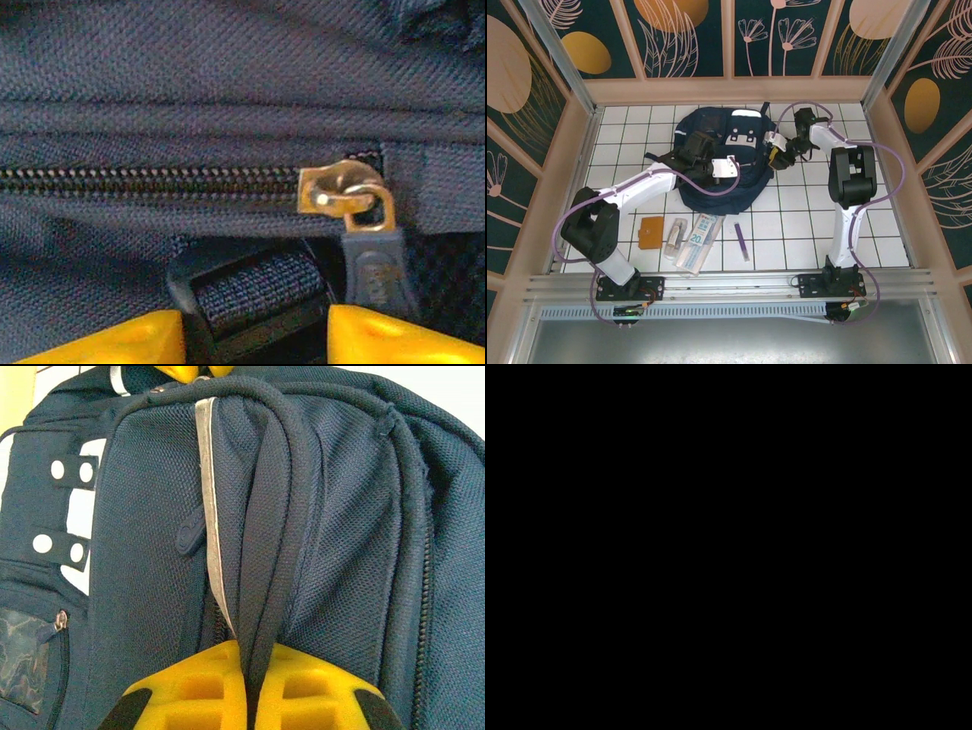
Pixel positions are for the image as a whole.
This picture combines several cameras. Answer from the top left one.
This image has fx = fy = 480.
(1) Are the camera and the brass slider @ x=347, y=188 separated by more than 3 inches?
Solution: Yep
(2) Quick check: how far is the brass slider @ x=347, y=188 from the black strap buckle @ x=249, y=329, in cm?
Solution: 3.3 centimetres
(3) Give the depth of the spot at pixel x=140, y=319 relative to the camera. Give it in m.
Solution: 0.085 metres
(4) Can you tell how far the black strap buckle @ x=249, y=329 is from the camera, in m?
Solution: 0.093 metres
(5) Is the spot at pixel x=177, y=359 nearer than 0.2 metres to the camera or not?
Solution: Yep
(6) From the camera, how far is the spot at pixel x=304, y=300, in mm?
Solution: 94 millimetres
